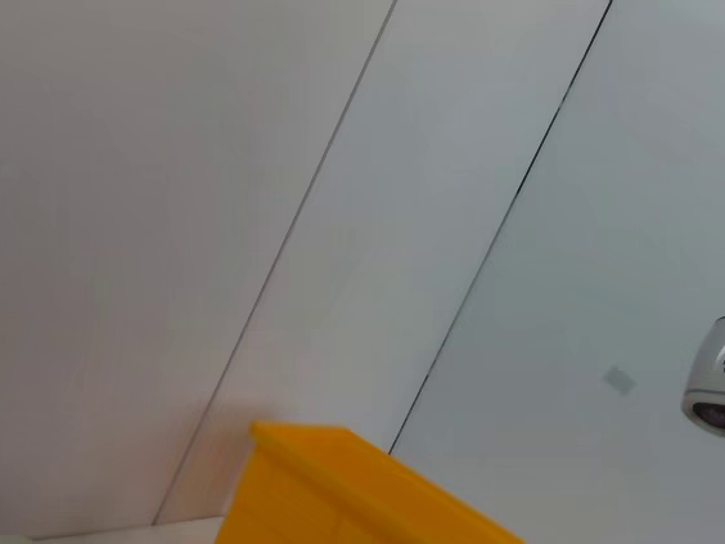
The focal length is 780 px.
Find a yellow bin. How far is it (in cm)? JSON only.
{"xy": [325, 511], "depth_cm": 53.7}
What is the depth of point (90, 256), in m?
0.46
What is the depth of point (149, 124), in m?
0.46
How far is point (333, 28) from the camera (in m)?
0.55
